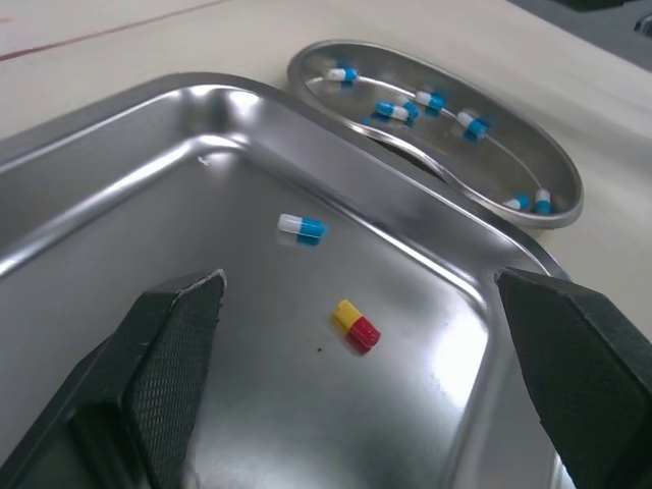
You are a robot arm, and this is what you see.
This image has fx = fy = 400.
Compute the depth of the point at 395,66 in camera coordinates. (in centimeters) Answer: 27.8
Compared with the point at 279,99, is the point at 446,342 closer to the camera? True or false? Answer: True.
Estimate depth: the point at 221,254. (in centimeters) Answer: 15.8
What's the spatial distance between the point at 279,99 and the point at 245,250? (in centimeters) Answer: 8.5
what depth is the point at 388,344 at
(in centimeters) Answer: 15.2
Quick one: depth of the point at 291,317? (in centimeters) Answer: 14.8
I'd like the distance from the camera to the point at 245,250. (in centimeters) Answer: 16.3
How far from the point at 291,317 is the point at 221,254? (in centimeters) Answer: 3.8
